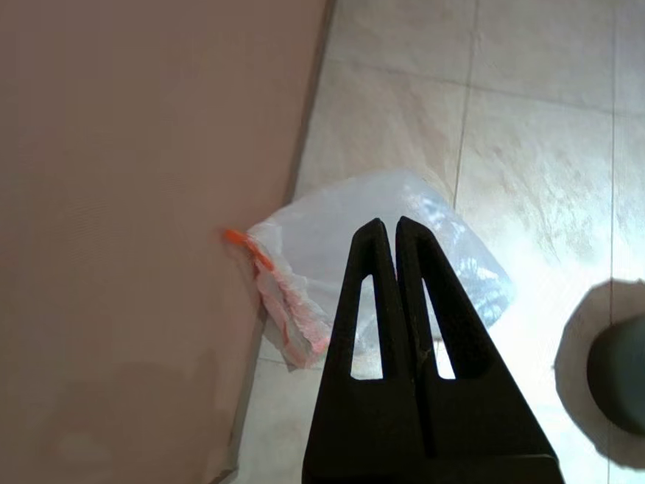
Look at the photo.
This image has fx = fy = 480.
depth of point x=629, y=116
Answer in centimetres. It's 91.9 centimetres away.
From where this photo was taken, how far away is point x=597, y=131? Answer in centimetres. Looks like 91.0 centimetres.
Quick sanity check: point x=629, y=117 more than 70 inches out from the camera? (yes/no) no
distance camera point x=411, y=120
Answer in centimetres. 91.7 centimetres or so.
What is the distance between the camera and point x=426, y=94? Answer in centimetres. That's 93.4 centimetres.
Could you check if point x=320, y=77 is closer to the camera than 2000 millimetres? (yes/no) yes
